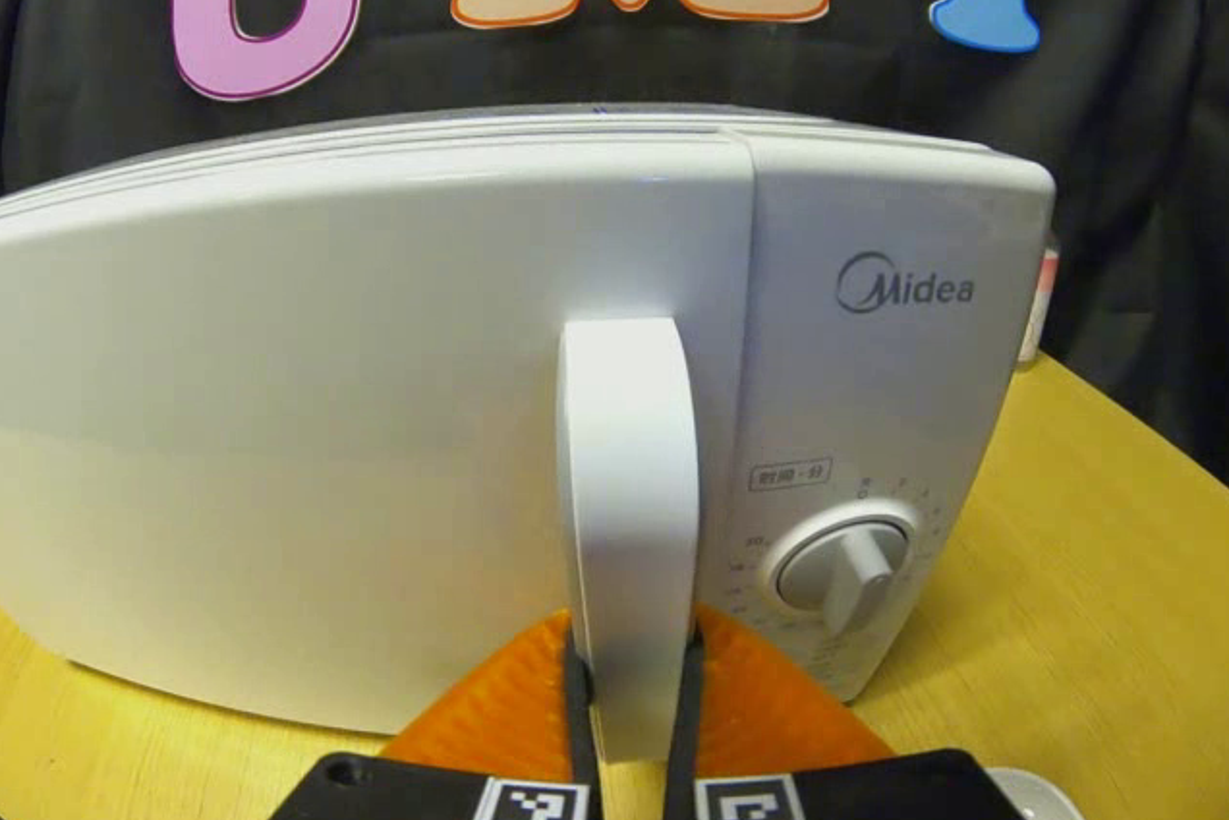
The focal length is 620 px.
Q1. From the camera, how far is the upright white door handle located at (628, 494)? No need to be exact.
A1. 9cm, roughly.

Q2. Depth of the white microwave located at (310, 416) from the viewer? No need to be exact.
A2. Approximately 11cm.

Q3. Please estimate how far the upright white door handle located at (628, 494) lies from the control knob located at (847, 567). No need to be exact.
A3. They're about 8cm apart.

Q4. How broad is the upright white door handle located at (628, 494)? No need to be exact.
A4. I'd estimate 2cm.

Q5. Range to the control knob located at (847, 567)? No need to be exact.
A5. Around 14cm.

